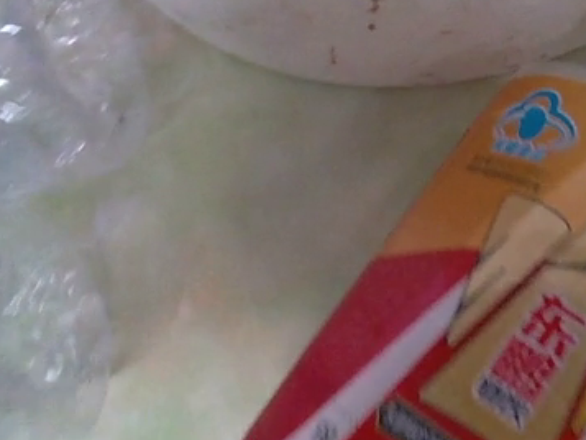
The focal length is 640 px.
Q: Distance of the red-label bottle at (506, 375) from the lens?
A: 9.2 cm
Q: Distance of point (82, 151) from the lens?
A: 19.0 cm
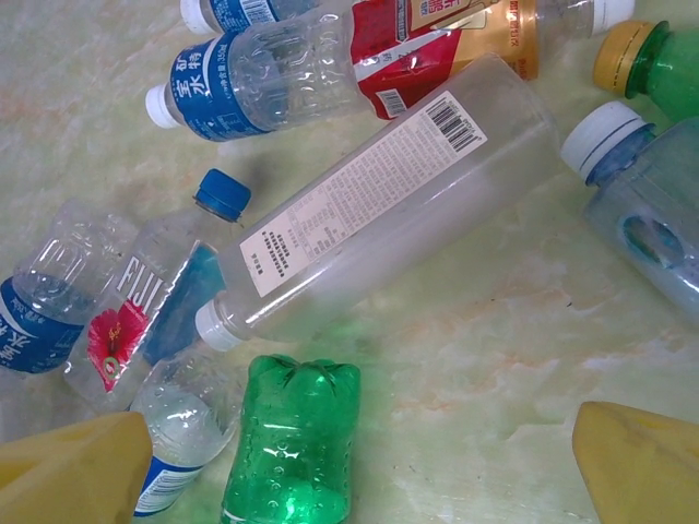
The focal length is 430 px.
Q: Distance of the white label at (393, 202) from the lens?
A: 18.8 cm
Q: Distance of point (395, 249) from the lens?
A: 20.1 cm
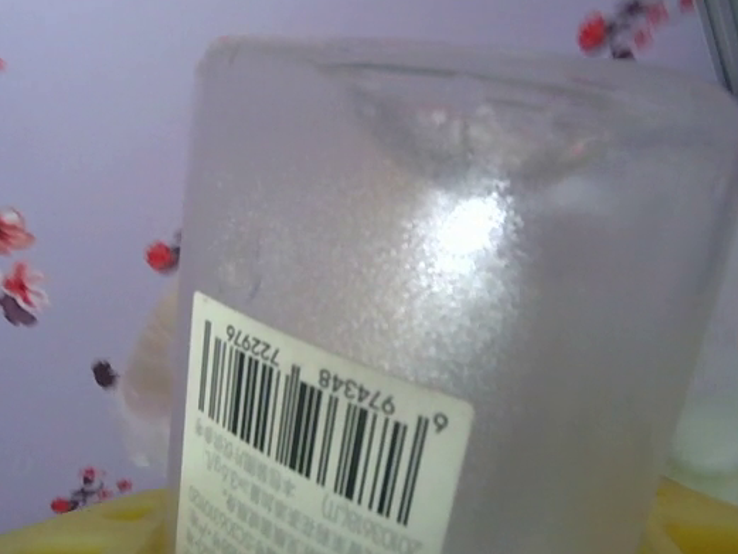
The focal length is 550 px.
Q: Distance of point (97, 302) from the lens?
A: 59.0 cm
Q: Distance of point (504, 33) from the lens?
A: 51.0 cm
